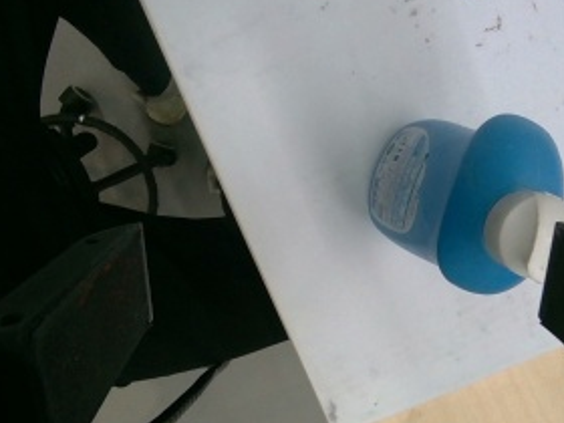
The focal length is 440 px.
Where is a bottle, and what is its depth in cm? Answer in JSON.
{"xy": [442, 192], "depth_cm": 21.2}
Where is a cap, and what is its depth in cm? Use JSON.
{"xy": [520, 230], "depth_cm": 16.6}
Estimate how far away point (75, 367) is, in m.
0.067
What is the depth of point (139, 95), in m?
0.874
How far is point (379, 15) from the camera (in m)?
0.329
